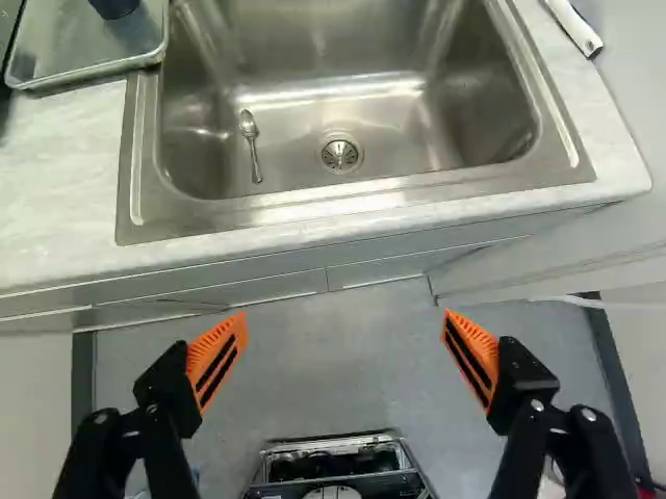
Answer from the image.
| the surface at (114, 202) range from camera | 30.8 cm |
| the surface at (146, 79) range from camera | 34.9 cm |
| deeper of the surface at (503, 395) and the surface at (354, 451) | The surface at (354, 451) |
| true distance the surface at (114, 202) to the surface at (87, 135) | 11.4 cm |
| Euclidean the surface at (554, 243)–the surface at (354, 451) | 95.2 cm |
